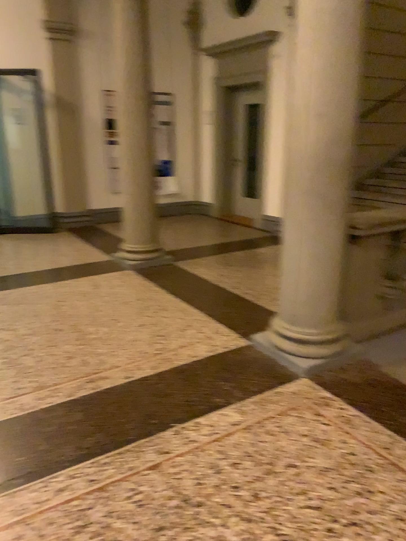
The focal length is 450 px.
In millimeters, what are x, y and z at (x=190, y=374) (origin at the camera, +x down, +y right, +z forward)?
(686, -74, 2814)

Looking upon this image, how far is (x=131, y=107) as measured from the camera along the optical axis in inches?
187

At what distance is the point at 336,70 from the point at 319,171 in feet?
1.80

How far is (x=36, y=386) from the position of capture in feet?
8.82

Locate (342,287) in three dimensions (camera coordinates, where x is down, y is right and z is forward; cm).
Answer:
(14, 88, 281)

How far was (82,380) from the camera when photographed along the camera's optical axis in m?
2.75

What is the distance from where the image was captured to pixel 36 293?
167 inches

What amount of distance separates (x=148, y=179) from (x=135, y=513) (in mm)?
3674

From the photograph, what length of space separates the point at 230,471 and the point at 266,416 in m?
0.45

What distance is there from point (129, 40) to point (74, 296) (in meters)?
2.62

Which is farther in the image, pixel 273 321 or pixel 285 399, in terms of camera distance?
pixel 273 321

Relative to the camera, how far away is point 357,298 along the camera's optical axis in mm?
2830

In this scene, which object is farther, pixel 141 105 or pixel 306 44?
pixel 141 105

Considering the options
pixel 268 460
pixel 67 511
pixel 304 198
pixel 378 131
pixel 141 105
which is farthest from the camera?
pixel 141 105

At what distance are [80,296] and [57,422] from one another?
6.34ft

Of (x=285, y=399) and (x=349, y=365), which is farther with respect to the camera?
(x=349, y=365)

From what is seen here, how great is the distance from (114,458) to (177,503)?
1.31ft

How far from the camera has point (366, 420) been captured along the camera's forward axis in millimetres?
2348

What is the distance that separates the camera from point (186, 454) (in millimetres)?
2109

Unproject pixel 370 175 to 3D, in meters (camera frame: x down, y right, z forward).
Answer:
(-0.51, 0.96, 2.58)

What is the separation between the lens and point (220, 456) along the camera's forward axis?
2.09m

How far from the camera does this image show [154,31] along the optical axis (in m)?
4.56

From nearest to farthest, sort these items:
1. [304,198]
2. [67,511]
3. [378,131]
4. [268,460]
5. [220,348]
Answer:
1. [67,511]
2. [268,460]
3. [378,131]
4. [304,198]
5. [220,348]
